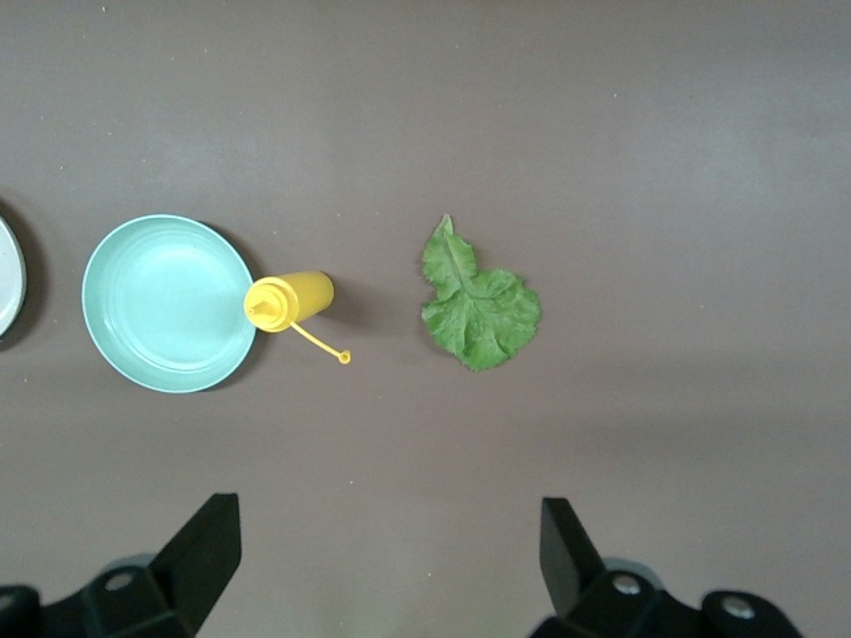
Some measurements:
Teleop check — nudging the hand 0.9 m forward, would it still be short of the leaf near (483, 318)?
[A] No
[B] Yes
[A]

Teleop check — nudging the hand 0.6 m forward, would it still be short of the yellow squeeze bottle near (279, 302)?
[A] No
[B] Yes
[A]

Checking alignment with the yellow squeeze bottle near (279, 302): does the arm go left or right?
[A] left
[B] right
[A]

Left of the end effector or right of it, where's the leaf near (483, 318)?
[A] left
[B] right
[B]

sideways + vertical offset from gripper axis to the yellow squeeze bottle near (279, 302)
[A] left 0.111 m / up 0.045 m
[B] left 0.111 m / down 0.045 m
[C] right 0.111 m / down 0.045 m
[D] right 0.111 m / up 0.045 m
[A]

